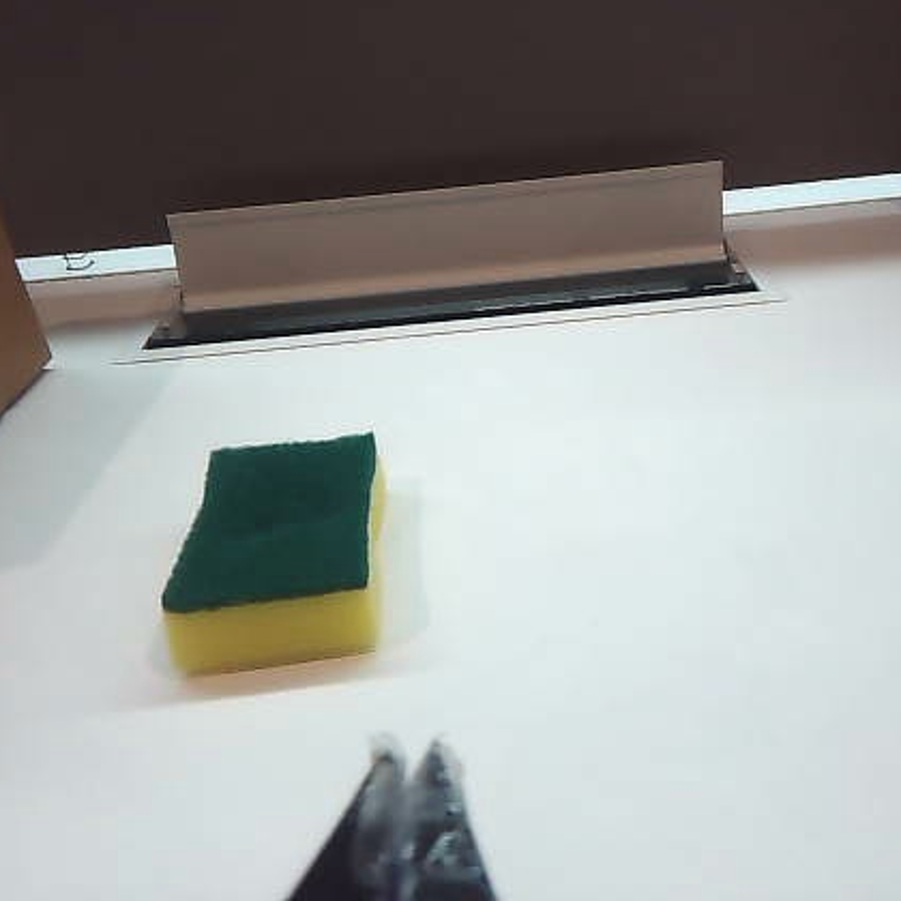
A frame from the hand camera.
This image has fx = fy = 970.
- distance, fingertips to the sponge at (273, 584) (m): 0.248
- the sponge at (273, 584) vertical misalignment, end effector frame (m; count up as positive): -0.150
